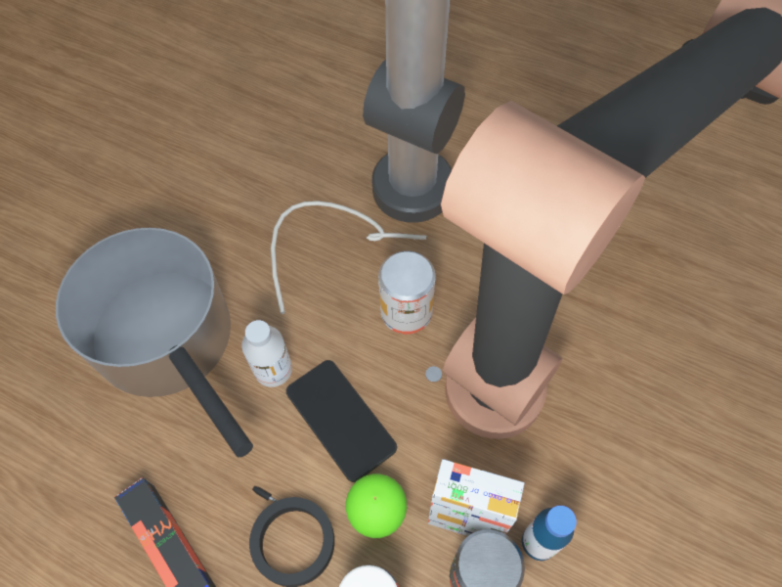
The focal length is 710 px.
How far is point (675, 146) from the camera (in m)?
0.604
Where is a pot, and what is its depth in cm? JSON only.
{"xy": [148, 316], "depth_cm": 101.9}
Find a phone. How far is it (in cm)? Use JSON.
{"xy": [341, 421], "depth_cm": 93.7}
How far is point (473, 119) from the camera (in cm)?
118.7
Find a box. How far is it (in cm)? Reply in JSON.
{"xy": [473, 500], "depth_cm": 73.5}
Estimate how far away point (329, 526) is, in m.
0.859
